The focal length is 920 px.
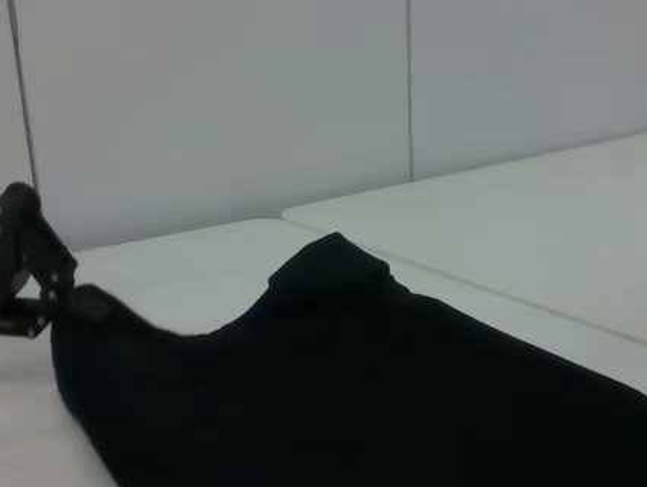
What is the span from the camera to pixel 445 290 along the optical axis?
2.116ft

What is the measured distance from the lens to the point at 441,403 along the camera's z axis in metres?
0.472

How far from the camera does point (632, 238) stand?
748 millimetres

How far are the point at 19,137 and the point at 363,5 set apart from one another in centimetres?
35.6

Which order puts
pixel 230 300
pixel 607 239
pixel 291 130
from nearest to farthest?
pixel 230 300, pixel 607 239, pixel 291 130

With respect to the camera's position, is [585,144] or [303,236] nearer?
[303,236]

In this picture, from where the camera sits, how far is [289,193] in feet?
3.017

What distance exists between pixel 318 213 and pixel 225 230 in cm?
9.6

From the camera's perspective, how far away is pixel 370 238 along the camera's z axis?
0.787 m

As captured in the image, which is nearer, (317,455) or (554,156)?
(317,455)

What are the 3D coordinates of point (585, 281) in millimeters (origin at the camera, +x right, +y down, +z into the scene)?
(182, 26, 648)

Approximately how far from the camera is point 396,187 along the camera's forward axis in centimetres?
96.8

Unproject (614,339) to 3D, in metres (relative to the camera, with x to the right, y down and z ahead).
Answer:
(0.170, 0.056, 0.546)

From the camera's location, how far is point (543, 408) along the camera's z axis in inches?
18.22

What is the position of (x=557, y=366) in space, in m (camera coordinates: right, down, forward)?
(0.128, 0.067, 0.510)

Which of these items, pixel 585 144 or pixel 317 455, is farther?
pixel 585 144

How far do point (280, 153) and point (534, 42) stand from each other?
34.0 centimetres

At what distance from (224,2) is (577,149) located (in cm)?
49.4

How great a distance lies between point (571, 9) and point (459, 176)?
0.796ft

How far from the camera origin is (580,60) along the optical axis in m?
1.082

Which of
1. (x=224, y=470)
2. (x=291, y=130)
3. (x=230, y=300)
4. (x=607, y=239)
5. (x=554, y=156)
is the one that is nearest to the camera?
(x=224, y=470)

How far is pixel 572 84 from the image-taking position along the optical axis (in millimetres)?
1086

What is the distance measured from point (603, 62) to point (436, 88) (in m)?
0.248
